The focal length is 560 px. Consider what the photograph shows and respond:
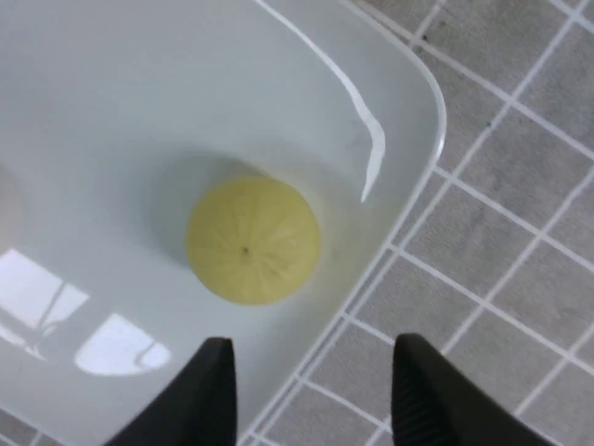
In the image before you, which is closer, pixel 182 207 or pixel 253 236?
pixel 253 236

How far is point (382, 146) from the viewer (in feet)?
0.78

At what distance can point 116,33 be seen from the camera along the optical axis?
23.9 cm

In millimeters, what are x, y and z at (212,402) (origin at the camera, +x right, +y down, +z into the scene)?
(-14, 30, 92)

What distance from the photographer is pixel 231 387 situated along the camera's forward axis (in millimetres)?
110

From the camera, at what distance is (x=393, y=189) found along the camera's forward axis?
0.24m

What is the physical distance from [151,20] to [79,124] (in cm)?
5.5

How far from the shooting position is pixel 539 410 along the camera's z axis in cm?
27.2

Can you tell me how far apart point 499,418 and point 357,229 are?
0.540 feet

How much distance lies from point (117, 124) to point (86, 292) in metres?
0.08

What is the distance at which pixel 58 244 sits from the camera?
0.861 ft

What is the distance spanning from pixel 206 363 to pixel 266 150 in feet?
0.52

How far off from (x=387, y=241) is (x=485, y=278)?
5.0 cm

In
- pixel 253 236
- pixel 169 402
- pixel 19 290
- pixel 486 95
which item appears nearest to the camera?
pixel 169 402

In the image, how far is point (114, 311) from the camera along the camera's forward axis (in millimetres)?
268

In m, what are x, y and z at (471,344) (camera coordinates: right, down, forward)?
(0.083, 0.057, 0.267)

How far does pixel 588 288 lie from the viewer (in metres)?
0.26

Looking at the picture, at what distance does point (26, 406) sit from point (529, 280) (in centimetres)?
25.3

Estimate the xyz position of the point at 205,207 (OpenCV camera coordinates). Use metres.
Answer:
(-0.037, -0.006, 0.229)

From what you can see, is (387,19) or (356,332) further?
(356,332)

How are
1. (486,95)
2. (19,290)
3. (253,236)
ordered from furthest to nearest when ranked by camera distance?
1. (19,290)
2. (486,95)
3. (253,236)

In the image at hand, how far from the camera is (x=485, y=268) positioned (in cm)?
25.9
